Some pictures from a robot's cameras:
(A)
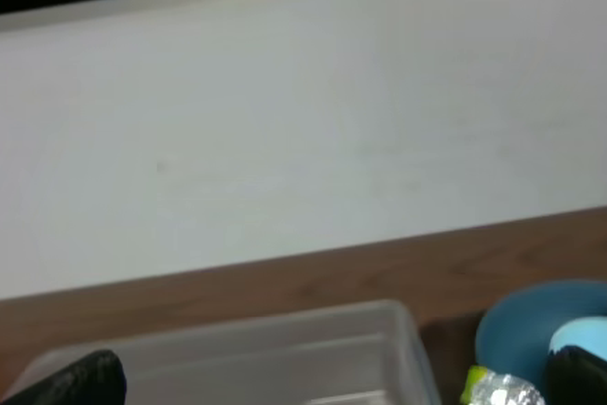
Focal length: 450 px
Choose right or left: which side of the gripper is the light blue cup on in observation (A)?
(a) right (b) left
(a) right

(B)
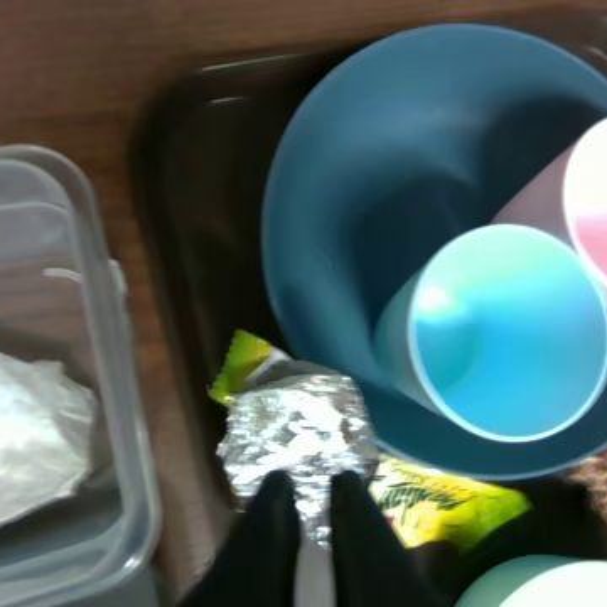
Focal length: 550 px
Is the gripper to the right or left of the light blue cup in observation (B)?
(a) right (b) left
(b) left

